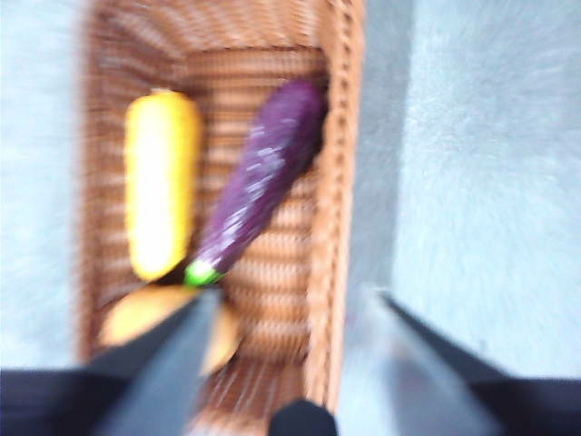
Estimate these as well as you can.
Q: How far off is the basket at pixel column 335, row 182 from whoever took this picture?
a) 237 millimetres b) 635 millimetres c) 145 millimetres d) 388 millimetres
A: a)
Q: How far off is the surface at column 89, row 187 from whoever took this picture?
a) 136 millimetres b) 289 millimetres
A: b)
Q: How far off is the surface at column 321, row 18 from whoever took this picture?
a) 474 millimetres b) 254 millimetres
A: b)
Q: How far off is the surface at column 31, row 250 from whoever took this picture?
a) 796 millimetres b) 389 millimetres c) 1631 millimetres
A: b)
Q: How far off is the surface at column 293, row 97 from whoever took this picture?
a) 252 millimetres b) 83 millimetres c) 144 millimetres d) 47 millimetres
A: a)
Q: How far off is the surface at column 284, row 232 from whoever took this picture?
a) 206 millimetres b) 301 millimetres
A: b)
